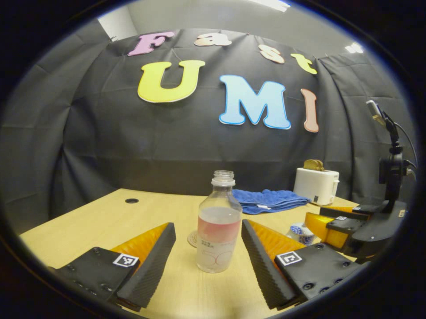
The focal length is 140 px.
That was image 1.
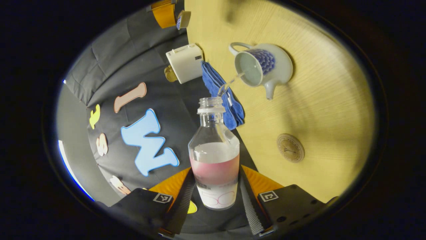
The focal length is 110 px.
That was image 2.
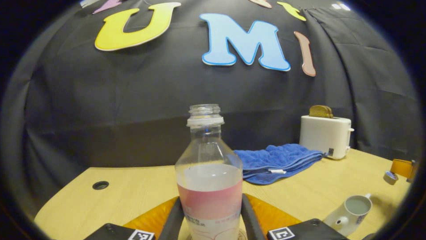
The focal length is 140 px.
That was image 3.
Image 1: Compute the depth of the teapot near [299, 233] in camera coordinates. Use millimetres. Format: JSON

{"value_mm": 190}

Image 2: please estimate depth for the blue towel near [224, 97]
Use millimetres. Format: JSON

{"value_mm": 447}

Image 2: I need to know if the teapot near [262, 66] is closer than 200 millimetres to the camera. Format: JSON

{"value": true}

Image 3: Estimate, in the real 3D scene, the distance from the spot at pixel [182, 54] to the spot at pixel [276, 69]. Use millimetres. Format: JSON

{"value_mm": 357}

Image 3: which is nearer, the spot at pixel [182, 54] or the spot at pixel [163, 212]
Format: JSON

{"value": "spot at pixel [163, 212]"}

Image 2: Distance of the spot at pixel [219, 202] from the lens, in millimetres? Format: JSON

{"value_mm": 107}

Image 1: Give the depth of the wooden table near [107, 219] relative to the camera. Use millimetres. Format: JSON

{"value_mm": 306}

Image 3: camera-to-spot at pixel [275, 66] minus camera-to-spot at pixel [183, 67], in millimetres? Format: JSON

{"value_mm": 69}

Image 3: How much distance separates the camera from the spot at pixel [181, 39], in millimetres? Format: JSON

{"value_mm": 412}

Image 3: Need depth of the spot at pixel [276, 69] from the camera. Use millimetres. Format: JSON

{"value_mm": 492}

